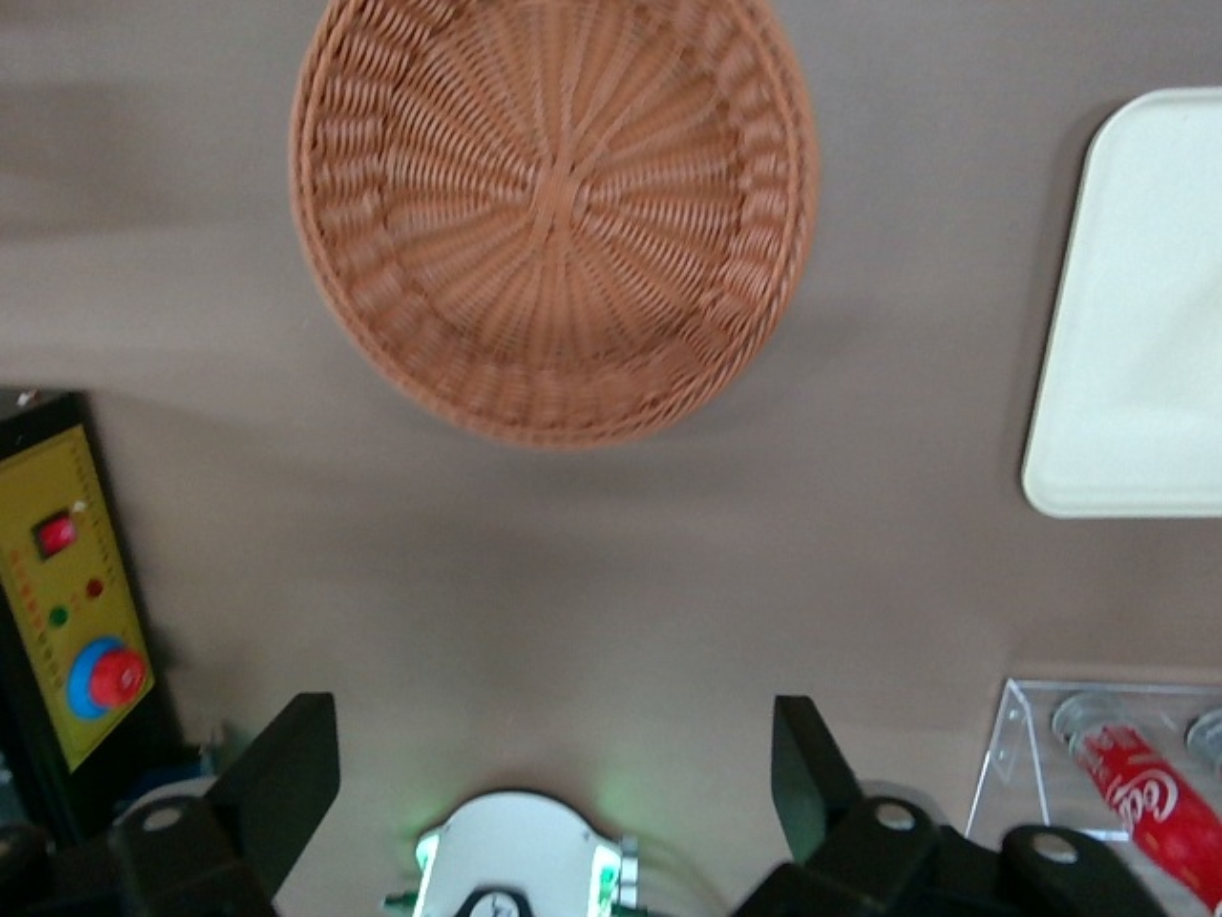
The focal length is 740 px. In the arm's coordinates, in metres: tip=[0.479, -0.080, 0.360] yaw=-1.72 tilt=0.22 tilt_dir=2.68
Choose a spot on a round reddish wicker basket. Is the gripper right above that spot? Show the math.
Round reddish wicker basket: pixel (554, 195)
Spot straight below the gripper: (629, 354)
Error right in the image ≈ -0.044 m
Error up in the image ≈ 0.098 m
Image right, in the arm's axes = (cos(yaw), sin(yaw)) = (cos(-1.72), sin(-1.72)) = (-0.149, -0.989)
Image up, in the arm's axes = (-sin(yaw), cos(yaw)) = (0.989, -0.149)
Move = error right × image right + error up × image up = -0.044 × (-0.149, -0.989) + 0.098 × (0.989, -0.149) = (0.103, 0.029) m
New position = tip + move = (0.479, -0.080) + (0.103, 0.029) = (0.582, -0.051) m
Length of the move = √(0.103² + 0.029²) = 0.107 m
Lined up (within 0.02 m)? 0.107 ≥ 0.02, so no
